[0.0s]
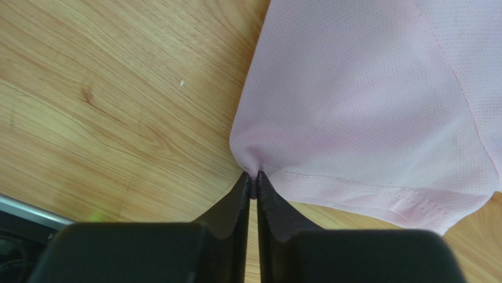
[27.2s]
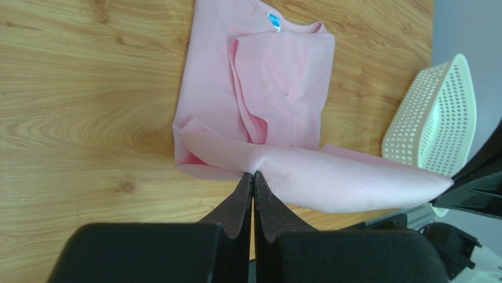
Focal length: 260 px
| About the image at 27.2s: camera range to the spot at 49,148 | 21.3 cm. |
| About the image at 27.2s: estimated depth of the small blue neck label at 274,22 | 34.2 cm. |
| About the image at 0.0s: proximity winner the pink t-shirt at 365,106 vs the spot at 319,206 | The pink t-shirt at 365,106. |
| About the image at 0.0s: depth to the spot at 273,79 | 12.2 cm. |
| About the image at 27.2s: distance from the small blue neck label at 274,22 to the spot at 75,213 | 31.6 cm. |
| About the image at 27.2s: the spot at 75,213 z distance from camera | 22.6 cm. |
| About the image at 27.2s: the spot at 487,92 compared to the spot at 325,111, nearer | The spot at 325,111. |
